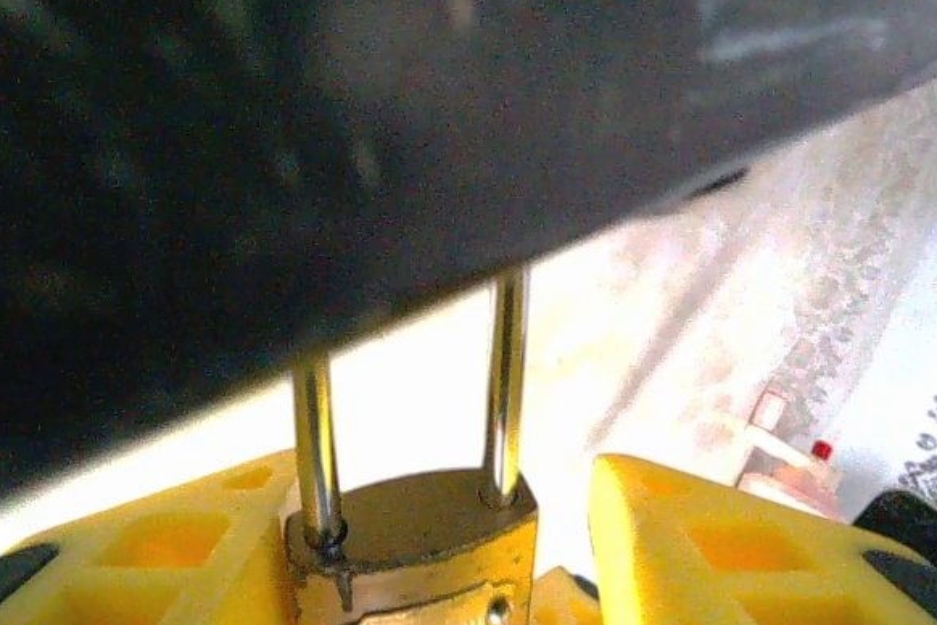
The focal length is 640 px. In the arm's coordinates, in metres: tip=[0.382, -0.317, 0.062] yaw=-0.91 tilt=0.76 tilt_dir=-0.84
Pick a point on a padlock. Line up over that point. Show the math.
Padlock: at (422, 546)
Where the gripper would land: (455, 476)
Offset right in the image ≈ -0.015 m
Offset up in the image ≈ 0.005 m, ignoring height (the point only appears below the landing spot because of the viewpoint)
Image right, in the arm's axes = (cos(yaw), sin(yaw)) = (cos(-0.91), sin(-0.91)) = (0.614, -0.790)
Image up, in the arm's axes = (-sin(yaw), cos(yaw)) = (0.790, 0.614)
Move = offset right × image right + offset up × image up = -0.015 × (0.614, -0.790) + 0.005 × (0.790, 0.614) = (-0.005, 0.015) m
New position = tip + move = (0.382, -0.317) + (-0.005, 0.015) = (0.377, -0.302) m
Distance to move = √((-0.005)² + 0.015²) = 0.016 m
Lined up before the move (within 0.02 m)? 0.016 < 0.02, so yes
